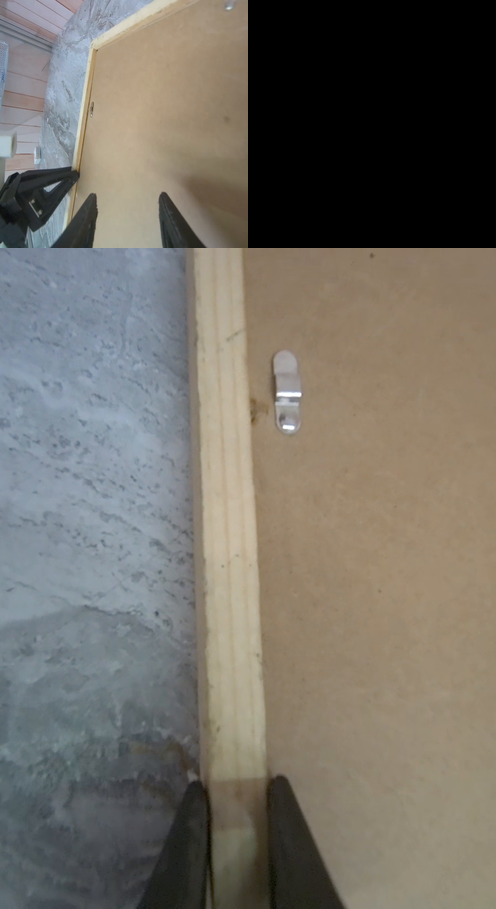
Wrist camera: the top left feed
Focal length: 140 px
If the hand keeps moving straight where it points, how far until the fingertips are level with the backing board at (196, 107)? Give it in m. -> Approx. 0.035 m.
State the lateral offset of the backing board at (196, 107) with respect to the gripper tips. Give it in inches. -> From here, 2.1 in right.
